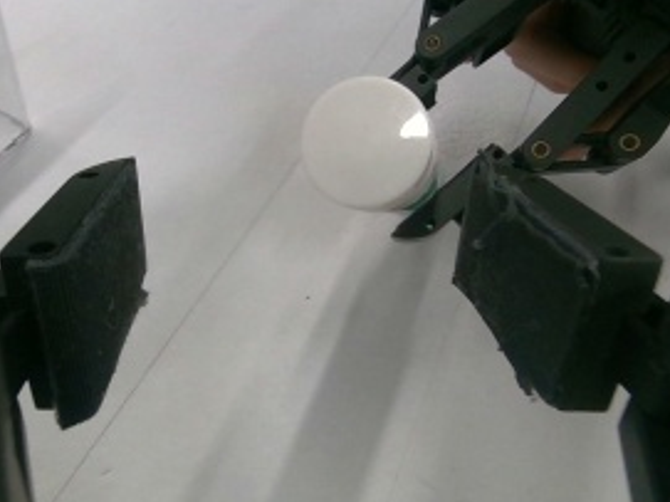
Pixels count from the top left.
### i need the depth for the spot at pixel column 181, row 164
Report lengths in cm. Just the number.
23.8

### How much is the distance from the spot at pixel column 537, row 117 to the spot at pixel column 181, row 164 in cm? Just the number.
20.7

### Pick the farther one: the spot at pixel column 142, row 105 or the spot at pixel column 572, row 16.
spot at pixel column 142, row 105

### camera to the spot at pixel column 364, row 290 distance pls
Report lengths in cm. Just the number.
22.3

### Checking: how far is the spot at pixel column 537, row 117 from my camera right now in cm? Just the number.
32.3

